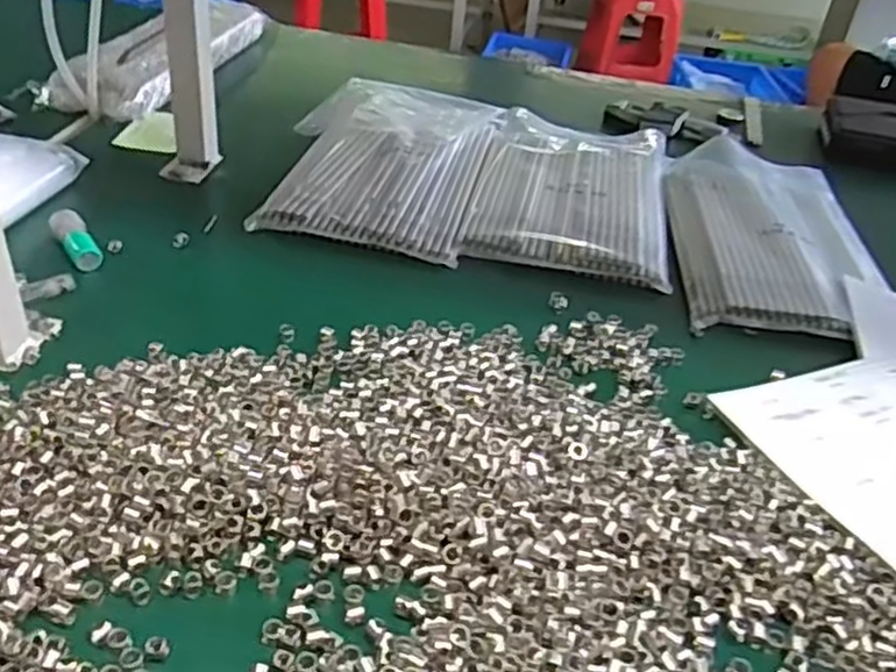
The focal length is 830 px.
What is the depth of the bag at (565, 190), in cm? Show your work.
Opposite edges: (459, 229), (669, 268)
Real size ~ 21.4 cm
Apparent size = sqrt((669 - 459)**2 + (268 - 229)**2) = 214 px
Depth = focal length * real size / apparent size = 830 * 21.4 / 214 = 83.0 cm
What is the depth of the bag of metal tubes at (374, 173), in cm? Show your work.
Opposite edges: (244, 221), (457, 259)
Real size ~ 21.8 cm
Apparent size = sqrt((457 - 244)**2 + (259 - 221)**2) = 216 px
Depth = focal length * real size / apparent size = 830 * 21.8 / 216 = 83.8 cm
